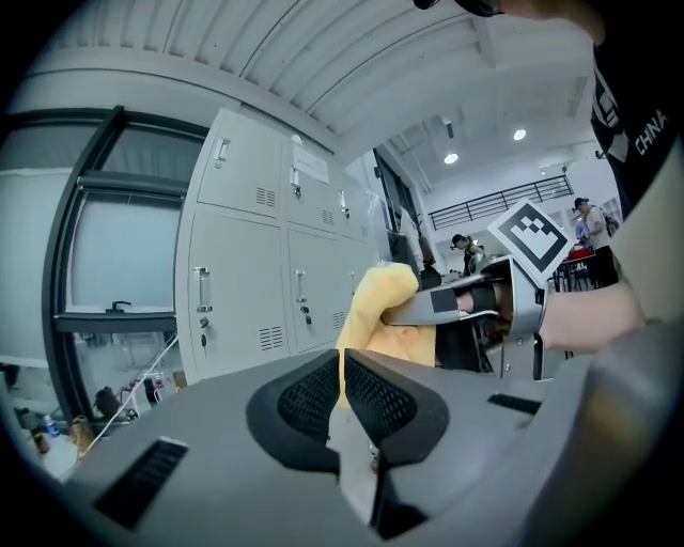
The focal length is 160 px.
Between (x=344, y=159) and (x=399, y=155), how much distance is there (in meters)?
3.966

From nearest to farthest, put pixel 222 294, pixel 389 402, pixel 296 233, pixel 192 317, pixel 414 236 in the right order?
1. pixel 389 402
2. pixel 192 317
3. pixel 222 294
4. pixel 296 233
5. pixel 414 236

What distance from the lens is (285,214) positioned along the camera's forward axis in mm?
550

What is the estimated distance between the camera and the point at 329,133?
155.7cm

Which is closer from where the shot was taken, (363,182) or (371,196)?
(371,196)

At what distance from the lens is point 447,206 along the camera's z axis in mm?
5628

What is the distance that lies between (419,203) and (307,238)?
6.316 m

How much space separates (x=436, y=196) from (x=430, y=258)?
5945mm

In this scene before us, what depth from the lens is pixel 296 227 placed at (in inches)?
22.71

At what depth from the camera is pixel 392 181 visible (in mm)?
4537

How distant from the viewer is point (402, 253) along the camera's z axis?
1.645 meters

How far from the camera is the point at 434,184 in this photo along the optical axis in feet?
19.278

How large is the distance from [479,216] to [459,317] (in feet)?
24.365

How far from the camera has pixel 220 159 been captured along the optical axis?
384 mm

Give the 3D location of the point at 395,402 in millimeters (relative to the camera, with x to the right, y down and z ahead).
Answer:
(25, 62, 61)

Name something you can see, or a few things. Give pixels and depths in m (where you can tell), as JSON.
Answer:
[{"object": "locker doors", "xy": [262, 272], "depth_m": 0.452}, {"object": "cloth", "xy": [379, 310]}]

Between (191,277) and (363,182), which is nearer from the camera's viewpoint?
(191,277)

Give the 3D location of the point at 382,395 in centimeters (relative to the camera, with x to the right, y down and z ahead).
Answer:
(2.1, 6.4, 6.9)
